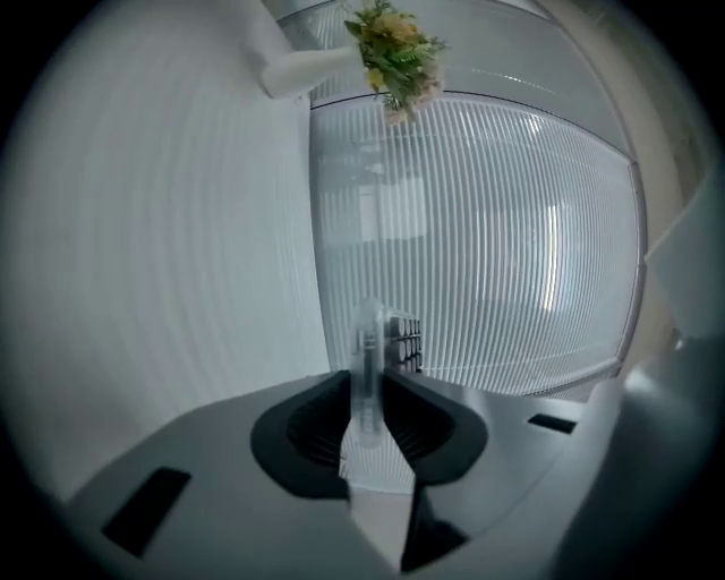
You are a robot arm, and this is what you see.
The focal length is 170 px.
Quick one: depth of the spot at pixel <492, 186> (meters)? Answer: About 0.35 meters.
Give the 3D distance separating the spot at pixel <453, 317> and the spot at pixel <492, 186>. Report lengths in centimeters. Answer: About 38 centimeters.
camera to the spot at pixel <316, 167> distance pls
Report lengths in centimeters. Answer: About 42 centimeters.
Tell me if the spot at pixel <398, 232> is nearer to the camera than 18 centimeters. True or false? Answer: False.
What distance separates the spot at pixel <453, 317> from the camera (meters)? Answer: About 0.46 meters.
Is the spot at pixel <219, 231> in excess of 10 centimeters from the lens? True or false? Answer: True.
